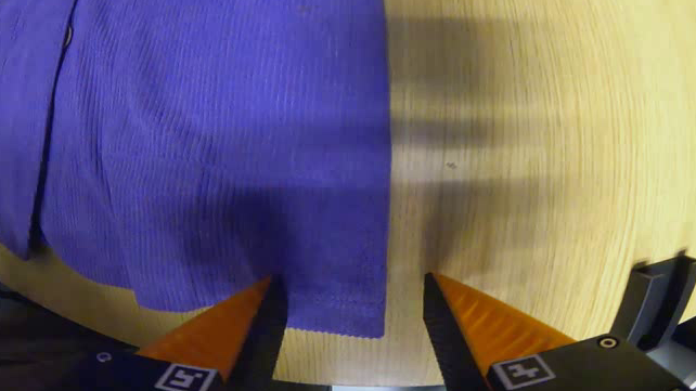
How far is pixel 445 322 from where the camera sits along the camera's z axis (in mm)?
115

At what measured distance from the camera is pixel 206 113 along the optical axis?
0.137 meters

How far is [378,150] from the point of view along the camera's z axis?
13.8 cm

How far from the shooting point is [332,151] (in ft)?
0.450

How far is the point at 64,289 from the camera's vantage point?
172mm

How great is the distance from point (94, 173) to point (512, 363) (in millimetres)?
197

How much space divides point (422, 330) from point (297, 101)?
0.133 m

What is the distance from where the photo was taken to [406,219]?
144 mm

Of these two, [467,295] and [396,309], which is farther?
[396,309]

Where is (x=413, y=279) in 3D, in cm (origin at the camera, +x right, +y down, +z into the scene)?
(2.9, 4.3, 14.9)

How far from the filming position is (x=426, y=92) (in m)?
0.136

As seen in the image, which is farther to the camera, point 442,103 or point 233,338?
point 442,103

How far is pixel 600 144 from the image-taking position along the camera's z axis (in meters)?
0.133

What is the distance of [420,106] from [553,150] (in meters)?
0.066

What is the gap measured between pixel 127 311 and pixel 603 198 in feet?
0.876

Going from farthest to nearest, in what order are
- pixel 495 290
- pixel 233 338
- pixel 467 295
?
pixel 495 290, pixel 467 295, pixel 233 338

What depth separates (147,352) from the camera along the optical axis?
0.085 meters

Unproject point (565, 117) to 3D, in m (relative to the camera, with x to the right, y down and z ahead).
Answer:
(0.100, -0.036, 0.133)

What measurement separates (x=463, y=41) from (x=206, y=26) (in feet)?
0.381

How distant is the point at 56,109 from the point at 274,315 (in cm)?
17.1

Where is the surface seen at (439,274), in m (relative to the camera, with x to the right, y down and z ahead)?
(0.039, 0.039, 0.143)

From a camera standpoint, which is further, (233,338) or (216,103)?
(216,103)

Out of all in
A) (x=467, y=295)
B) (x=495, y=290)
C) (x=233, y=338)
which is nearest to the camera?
(x=233, y=338)
